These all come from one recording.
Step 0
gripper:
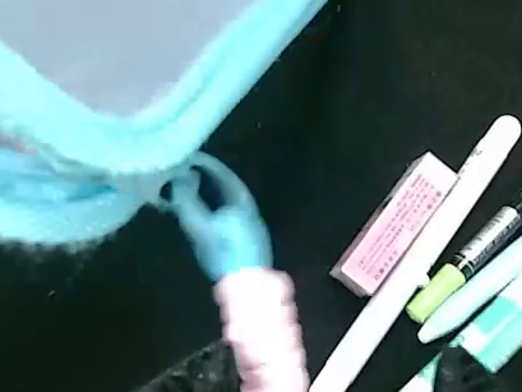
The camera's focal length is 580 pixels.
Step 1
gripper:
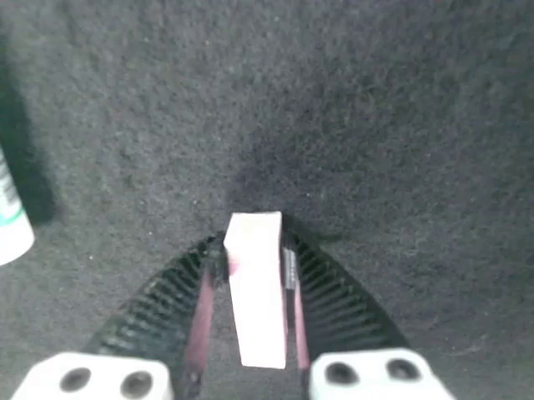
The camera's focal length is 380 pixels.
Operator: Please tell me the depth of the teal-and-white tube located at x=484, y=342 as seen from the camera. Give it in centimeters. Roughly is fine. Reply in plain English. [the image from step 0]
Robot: The teal-and-white tube located at x=484, y=342 sits 22cm from the camera.
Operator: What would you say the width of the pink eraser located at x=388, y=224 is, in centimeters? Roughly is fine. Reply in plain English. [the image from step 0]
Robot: The pink eraser located at x=388, y=224 measures 2cm across.
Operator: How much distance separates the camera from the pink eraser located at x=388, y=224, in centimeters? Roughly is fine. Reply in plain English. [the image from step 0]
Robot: The z-distance from the camera to the pink eraser located at x=388, y=224 is 23cm.
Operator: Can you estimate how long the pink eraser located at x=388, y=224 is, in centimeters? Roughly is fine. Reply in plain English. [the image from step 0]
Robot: The estimated length of the pink eraser located at x=388, y=224 is 6cm.
